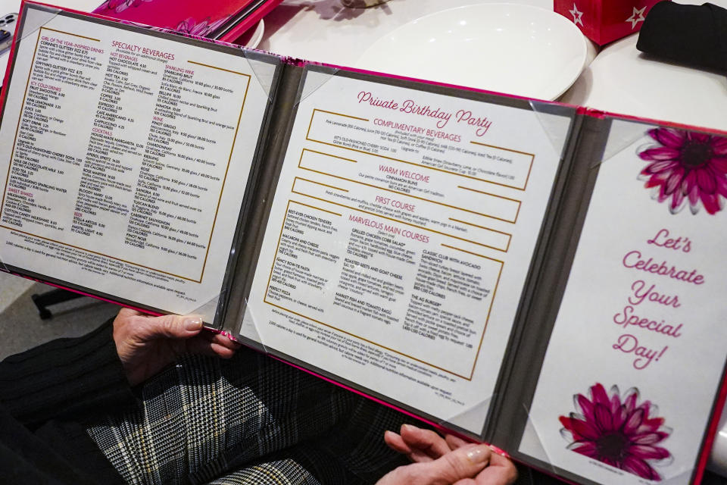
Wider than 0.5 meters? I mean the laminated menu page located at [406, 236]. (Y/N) N
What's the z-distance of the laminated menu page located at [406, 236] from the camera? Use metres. 0.574
